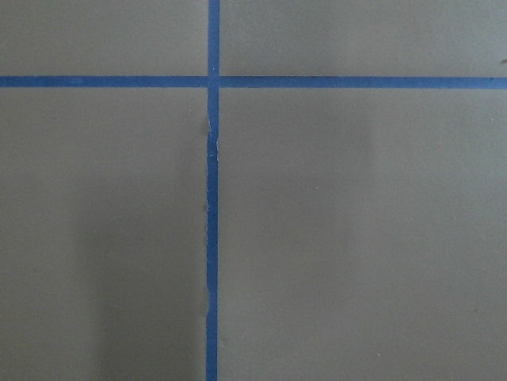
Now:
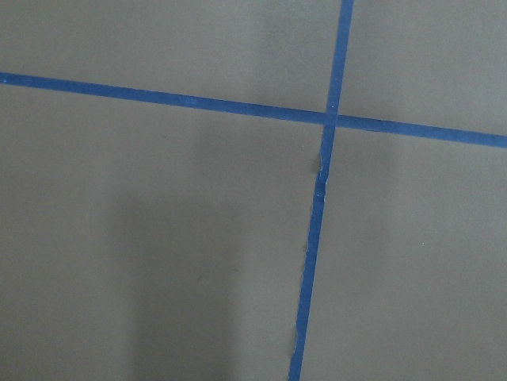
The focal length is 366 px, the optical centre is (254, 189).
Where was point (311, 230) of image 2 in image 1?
[209, 190]
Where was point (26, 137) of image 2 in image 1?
out of view
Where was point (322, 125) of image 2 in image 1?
[206, 88]
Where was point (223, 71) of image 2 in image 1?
[104, 48]
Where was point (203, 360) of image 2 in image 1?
[121, 331]
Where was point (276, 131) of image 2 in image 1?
[162, 99]
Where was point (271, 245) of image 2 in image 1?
[172, 210]
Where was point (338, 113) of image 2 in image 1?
[220, 74]
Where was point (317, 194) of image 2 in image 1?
[210, 155]
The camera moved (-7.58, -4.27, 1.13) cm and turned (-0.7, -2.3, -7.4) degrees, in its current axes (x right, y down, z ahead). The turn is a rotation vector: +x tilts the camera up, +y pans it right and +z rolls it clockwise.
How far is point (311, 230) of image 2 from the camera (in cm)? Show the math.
Match in image 1: (209, 190)
Lens distortion: small
Without the rotation = (209, 190) rotated by (0.7, 2.3, 7.4) degrees = (224, 181)
Shift in x = 224 - 311 = -87 px
Pixels from centre = 224 - 254 = -30 px
Depth = (focal length × move right - pixels from centre × move ahead) / shift = (366 × (-7.58) - (-30) × 1.13) / (-87) = (-2774.28 - (-33.9)) / (-87) = -2740.38 / (-87) = 31.5 cm
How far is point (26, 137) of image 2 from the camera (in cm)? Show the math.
Match in image 1: out of view, so can't triangulate
Depth by eye ≈ 32.4 cm
